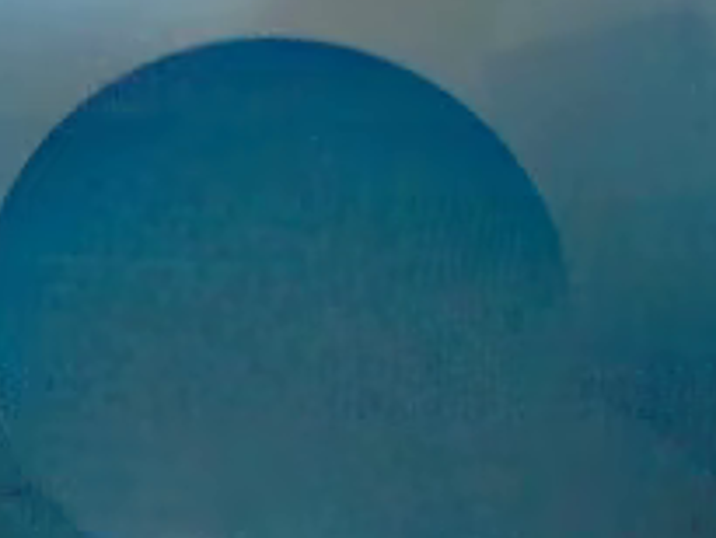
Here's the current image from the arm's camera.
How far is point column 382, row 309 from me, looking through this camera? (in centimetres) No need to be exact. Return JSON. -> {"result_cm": 8}
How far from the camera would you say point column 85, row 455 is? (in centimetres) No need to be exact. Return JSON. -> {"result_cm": 9}
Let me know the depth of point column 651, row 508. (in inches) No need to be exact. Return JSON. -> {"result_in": 4}
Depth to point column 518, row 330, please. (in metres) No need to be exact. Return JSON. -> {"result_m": 0.09}
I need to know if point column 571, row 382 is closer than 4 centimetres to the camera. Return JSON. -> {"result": false}
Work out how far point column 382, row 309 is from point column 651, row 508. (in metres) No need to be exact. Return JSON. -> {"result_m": 0.03}
